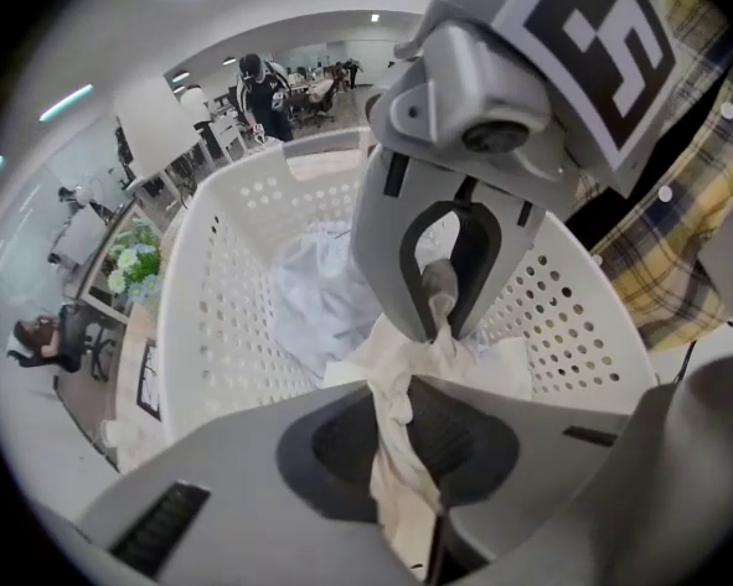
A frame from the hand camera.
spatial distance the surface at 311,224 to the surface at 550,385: 32 cm
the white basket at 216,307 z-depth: 12 cm
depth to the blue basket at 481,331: blue basket not visible
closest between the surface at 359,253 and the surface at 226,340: the surface at 359,253
